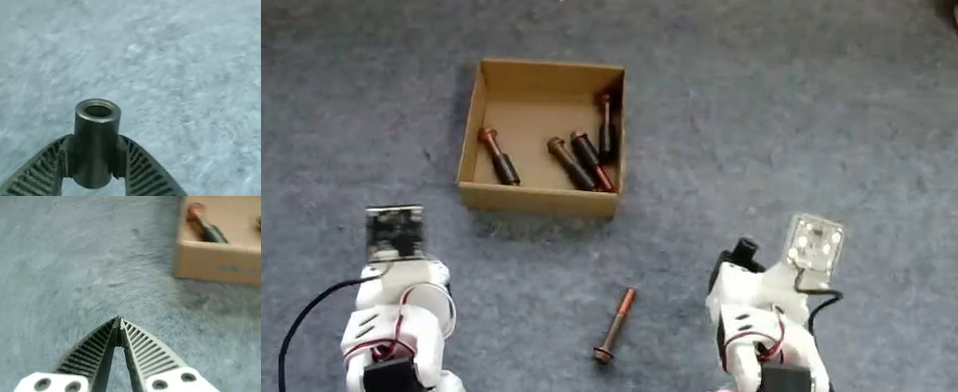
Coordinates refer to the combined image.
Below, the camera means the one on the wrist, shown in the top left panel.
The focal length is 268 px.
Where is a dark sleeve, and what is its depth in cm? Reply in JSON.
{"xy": [96, 141], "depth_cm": 10.8}
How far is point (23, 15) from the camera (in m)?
0.22
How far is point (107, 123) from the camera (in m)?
0.11
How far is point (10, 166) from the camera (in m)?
0.17
